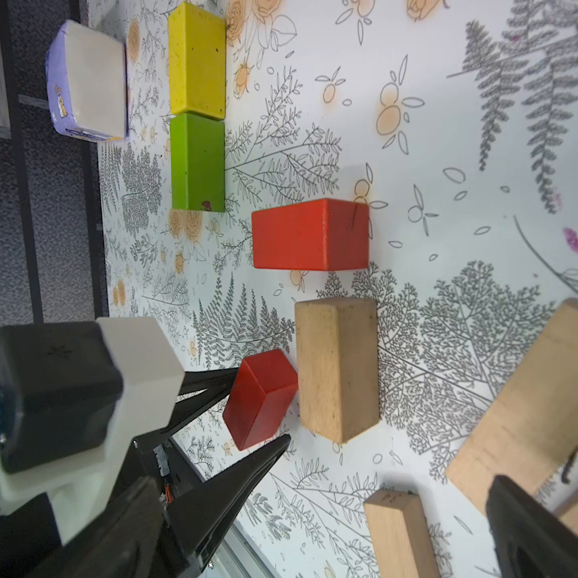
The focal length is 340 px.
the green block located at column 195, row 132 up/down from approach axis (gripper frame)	8.2 centimeters up
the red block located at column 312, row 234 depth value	15.1 centimeters
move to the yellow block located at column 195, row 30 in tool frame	8.4 centimeters left, 13.9 centimeters up, 21.2 centimeters forward
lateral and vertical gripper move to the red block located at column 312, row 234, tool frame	0.4 centimeters left, 4.6 centimeters up
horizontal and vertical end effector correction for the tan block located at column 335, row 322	0.6 centimeters right, 1.5 centimeters up
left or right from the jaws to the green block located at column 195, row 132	Left
